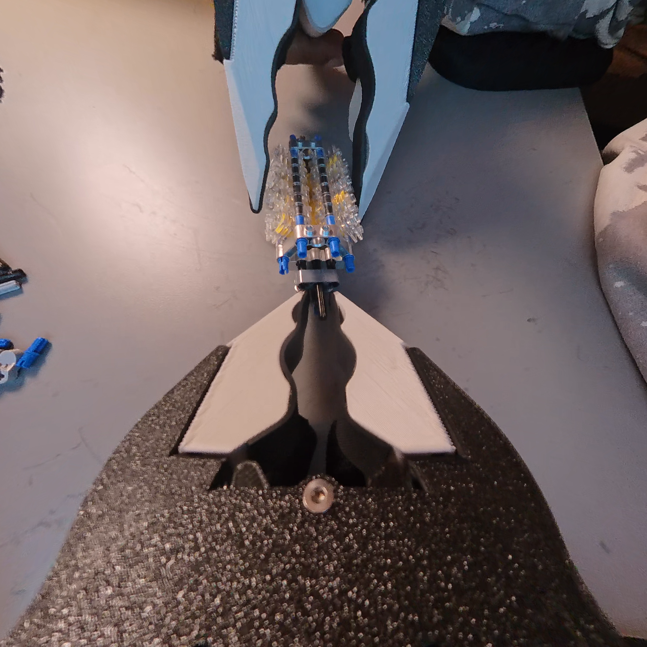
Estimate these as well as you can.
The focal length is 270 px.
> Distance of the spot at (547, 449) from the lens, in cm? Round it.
15 cm
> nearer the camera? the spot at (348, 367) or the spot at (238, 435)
the spot at (238, 435)
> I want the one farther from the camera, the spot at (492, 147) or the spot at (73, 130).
the spot at (492, 147)
